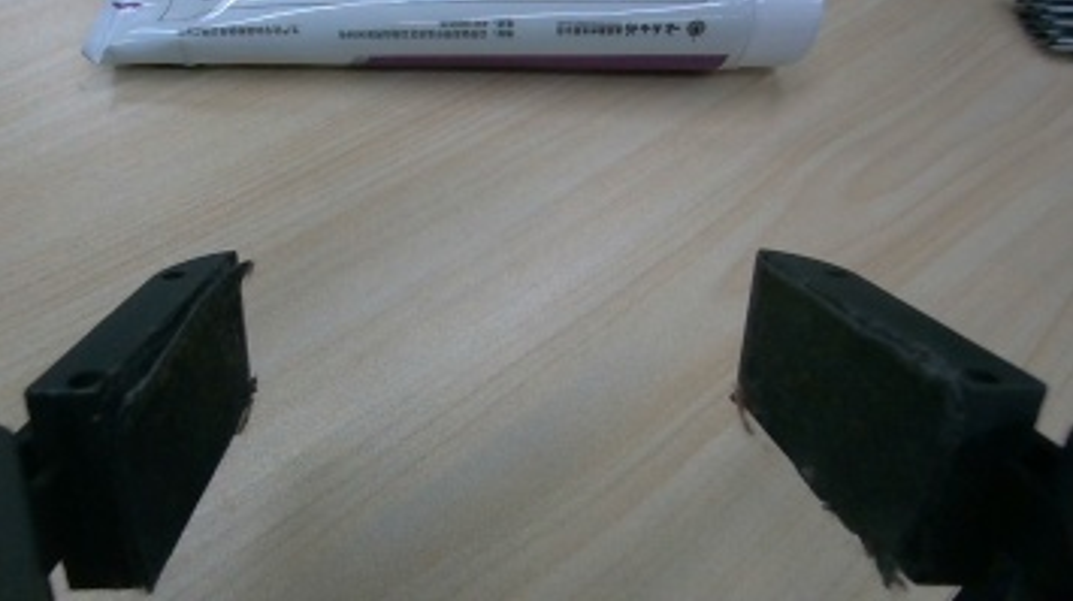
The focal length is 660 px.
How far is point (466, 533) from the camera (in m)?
0.119
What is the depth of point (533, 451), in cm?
12.8
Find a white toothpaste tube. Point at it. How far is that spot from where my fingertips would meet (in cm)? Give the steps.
Where the fingertips would meet: at (500, 282), depth ~ 11.4 cm
White toothpaste tube: at (536, 13), depth ~ 17.3 cm
Ahead = object depth - fingertip depth = 17.3 - 11.4 = 5.9 cm
Right of the fingertips ~ 1.5 cm
Down from the fingertips ~ -6.7 cm
Distance = sqrt(ahead**2 + right**2 + down**2) = sqrt(5.9**2 + 1.5**2 + (-6.7)**2) = 9.1 cm
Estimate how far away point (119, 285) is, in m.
0.143
